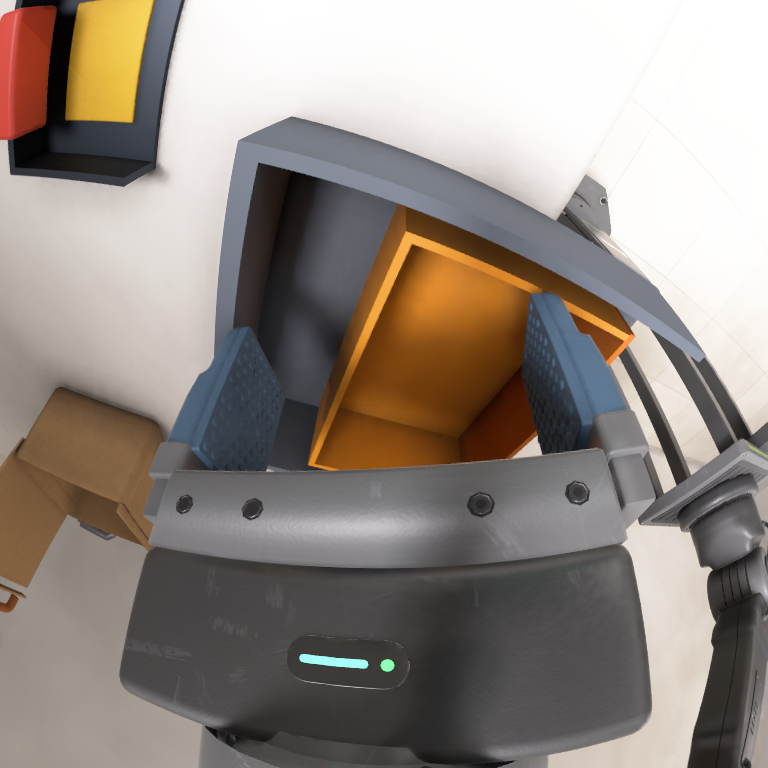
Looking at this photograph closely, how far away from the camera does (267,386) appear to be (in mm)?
135

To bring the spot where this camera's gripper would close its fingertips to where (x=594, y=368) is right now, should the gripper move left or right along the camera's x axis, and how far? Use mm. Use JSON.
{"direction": "right", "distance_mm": 50}

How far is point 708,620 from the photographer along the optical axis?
1.13 m

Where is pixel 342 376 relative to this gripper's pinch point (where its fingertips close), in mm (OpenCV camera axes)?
(-20, 9, 18)

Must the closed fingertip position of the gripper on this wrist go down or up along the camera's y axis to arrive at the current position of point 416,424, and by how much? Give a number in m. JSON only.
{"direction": "down", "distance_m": 0.038}

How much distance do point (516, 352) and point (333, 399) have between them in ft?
0.33

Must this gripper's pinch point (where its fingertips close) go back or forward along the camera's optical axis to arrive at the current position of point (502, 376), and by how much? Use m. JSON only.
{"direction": "forward", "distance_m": 0.071}

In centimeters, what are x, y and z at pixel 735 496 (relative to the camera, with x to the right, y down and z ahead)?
(44.6, 14.3, 30.4)

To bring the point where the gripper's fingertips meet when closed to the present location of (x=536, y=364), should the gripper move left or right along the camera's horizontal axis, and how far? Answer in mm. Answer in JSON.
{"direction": "right", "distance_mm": 46}

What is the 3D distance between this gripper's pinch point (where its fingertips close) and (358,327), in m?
0.02

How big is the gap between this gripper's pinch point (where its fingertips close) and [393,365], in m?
0.07

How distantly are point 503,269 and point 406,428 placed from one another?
144mm

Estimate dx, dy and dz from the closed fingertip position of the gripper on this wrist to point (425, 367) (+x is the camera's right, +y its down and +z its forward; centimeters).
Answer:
(2.0, 0.3, 6.9)

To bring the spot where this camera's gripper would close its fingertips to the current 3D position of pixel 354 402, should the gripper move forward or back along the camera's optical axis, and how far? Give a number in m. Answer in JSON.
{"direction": "forward", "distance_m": 0.093}

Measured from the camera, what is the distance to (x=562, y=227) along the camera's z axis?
0.456 ft

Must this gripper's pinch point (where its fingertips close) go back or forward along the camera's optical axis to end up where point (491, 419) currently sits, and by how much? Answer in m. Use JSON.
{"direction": "forward", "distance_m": 0.080}

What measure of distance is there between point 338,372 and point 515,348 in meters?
0.09

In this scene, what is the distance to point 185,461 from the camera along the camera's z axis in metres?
0.09

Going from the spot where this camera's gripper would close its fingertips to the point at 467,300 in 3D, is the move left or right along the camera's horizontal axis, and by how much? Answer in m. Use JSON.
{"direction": "right", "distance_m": 0.036}

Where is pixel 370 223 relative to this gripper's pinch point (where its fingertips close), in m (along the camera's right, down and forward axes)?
(-0.009, -0.055, 0.015)
